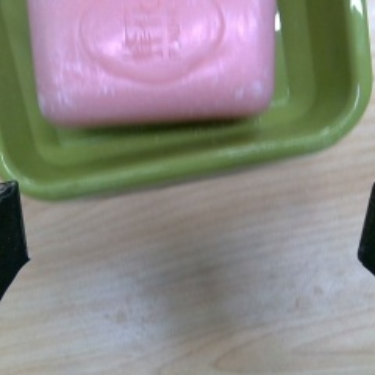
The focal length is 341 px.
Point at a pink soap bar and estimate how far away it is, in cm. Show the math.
Position in the image: (153, 59)
Edges: (34, 63), (274, 63)
Span in the image = 274 − 34 = 240 px
Real span ≈ 7.4 cm
Depth = focal length × real span ÷ span in the image = 341 × 7.4 ÷ 240 = 10.5 cm
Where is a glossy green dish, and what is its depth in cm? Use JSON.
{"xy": [325, 117], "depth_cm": 11.6}
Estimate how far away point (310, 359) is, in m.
0.164
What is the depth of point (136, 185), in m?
0.120
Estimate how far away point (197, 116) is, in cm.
11.0
